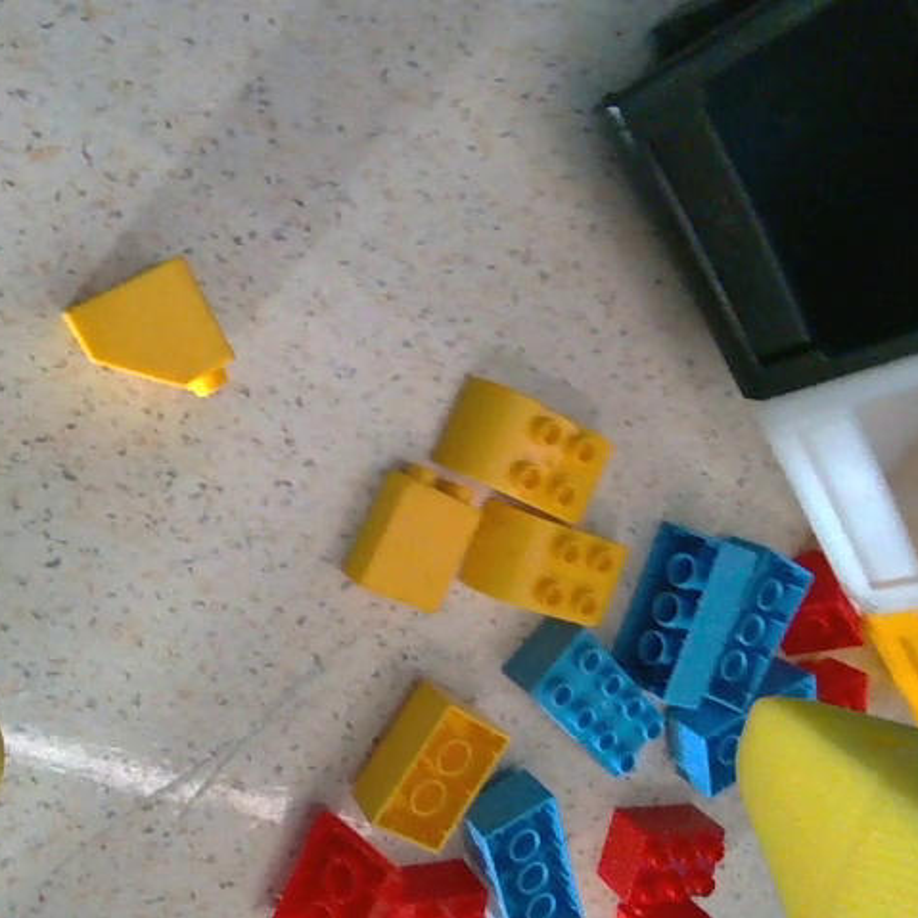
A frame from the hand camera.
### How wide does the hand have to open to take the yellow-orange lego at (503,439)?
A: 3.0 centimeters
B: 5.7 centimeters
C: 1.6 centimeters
A

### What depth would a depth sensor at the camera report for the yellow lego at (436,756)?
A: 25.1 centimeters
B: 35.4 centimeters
A

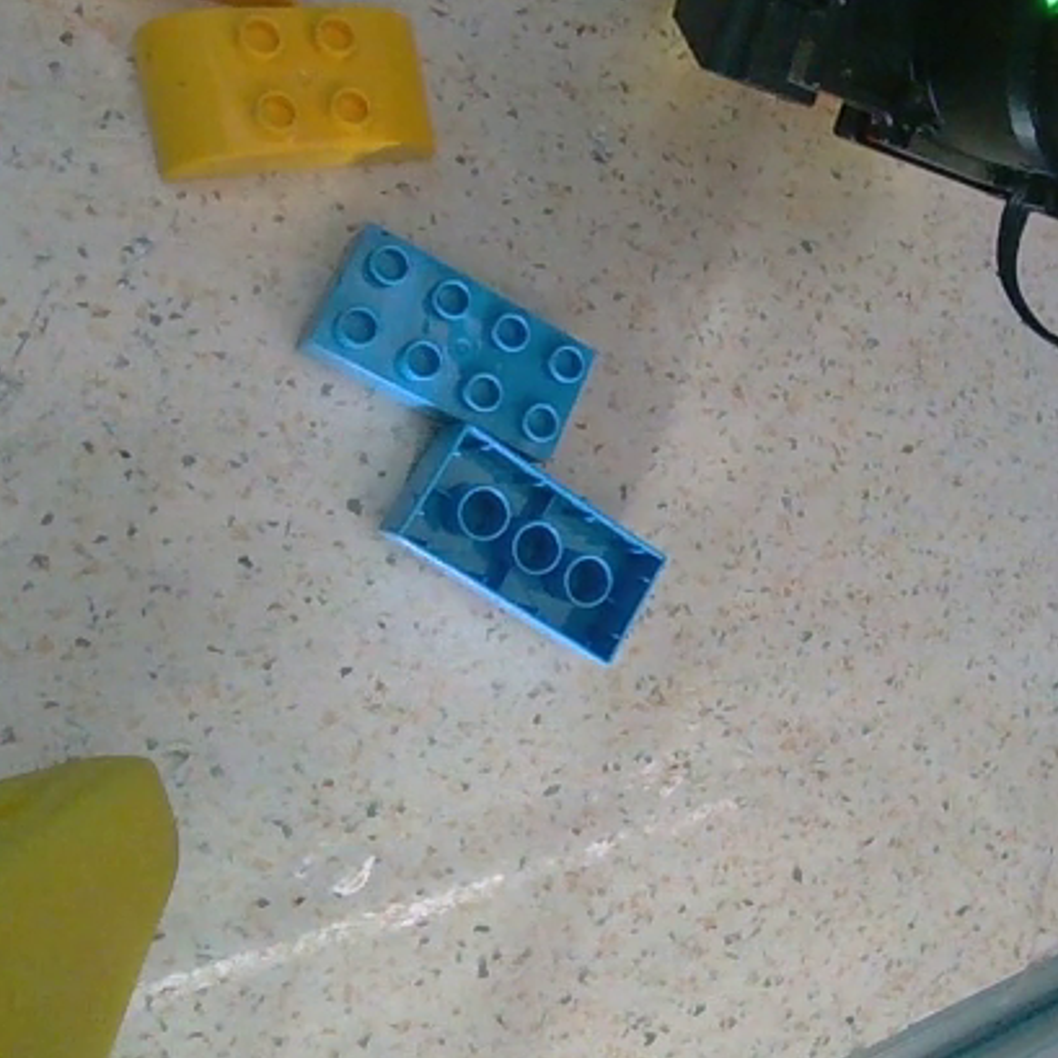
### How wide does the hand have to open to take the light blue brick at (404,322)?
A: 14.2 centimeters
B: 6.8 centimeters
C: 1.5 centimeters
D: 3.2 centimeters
D

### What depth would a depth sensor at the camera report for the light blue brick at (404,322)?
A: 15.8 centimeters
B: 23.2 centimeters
B

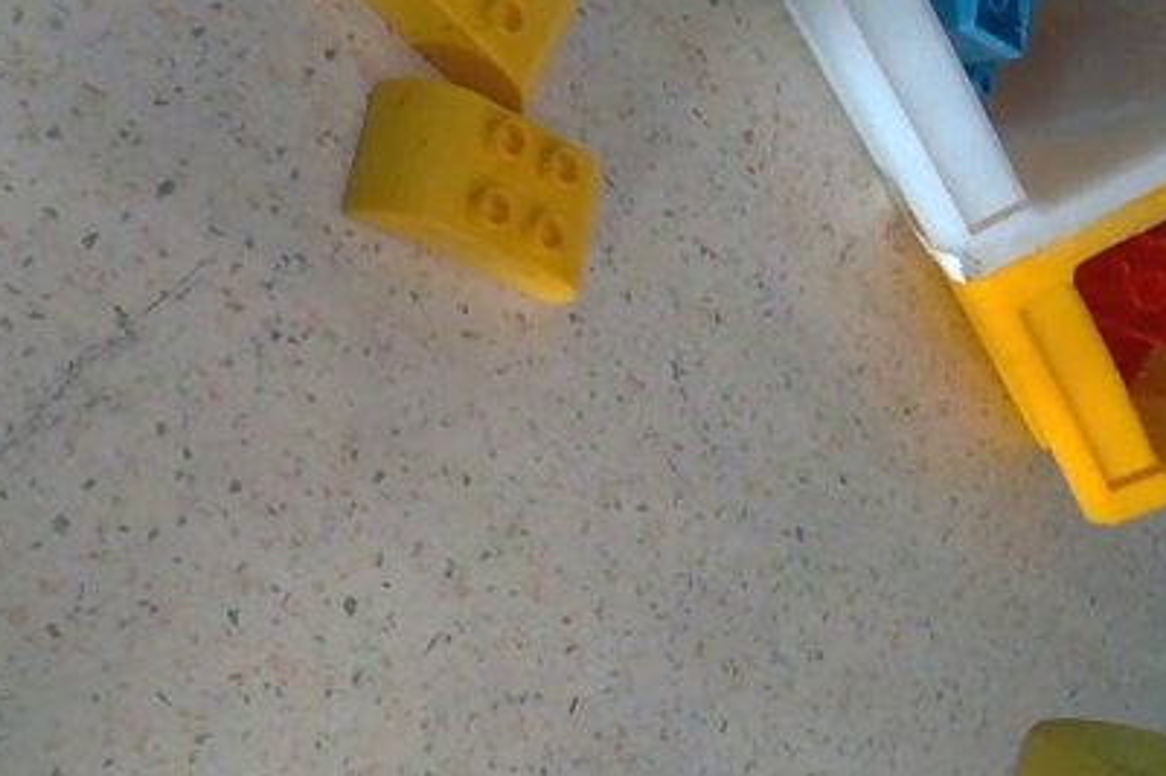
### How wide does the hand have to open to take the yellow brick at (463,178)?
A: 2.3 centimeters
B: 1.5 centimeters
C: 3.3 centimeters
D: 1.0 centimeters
C

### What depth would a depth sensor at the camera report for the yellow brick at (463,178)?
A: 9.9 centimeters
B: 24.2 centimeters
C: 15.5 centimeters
B

